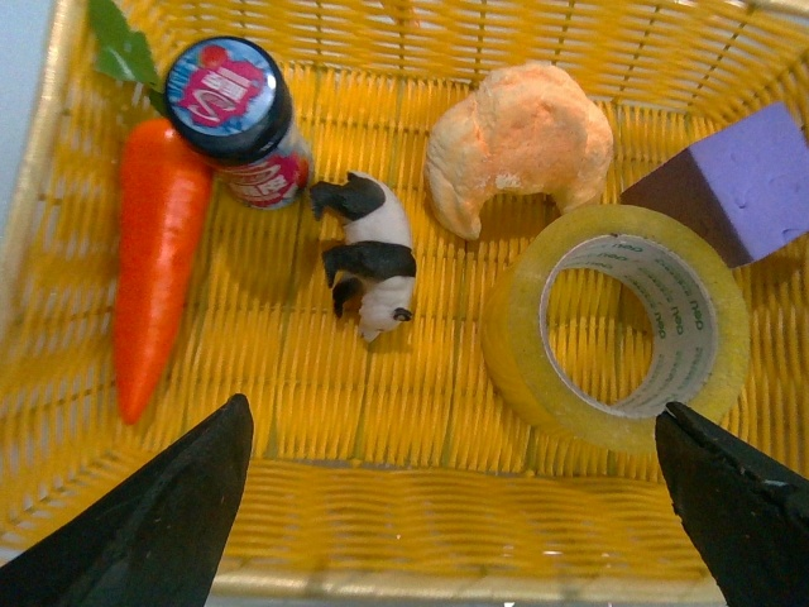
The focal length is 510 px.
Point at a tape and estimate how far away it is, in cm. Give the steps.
Location: (689, 294)
Edge pixels: (591, 442), (646, 210)
Size in the image = sqrt((646 - 591)^2 + (442 - 210)^2) = 238 px
Real size ≈ 10.6 cm
Distance = focal length * real size / size in the image = 510 * 10.6 / 238 = 22.7 cm
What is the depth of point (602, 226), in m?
0.222
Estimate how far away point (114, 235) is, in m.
0.231
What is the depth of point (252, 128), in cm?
18.7
